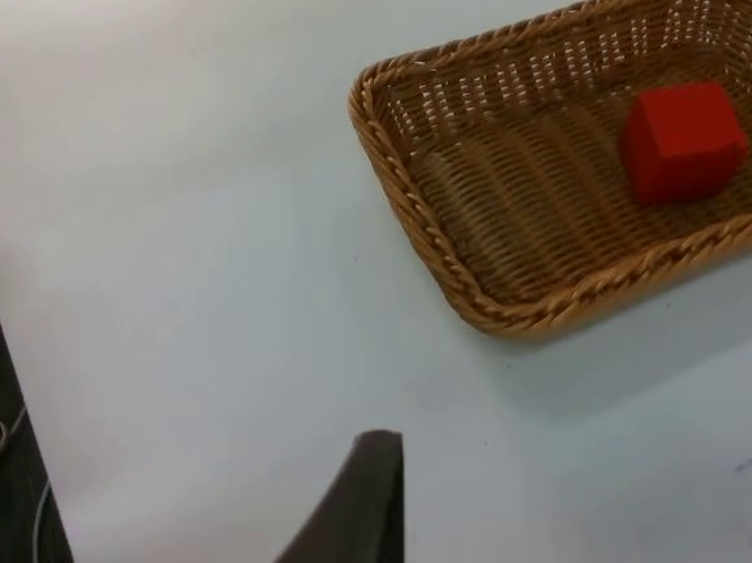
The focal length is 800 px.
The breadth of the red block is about 7.2 centimeters.
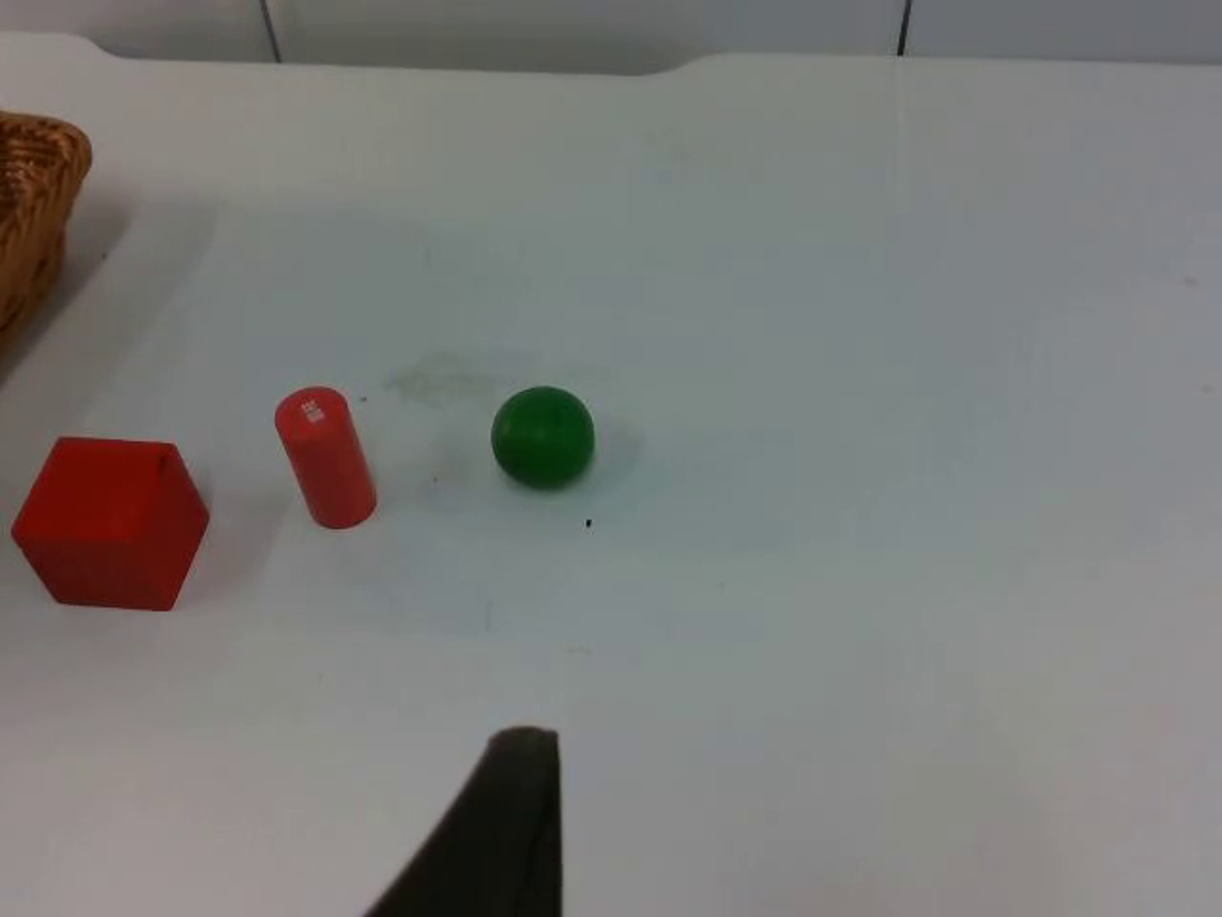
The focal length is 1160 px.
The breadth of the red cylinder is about 2.7 centimeters.
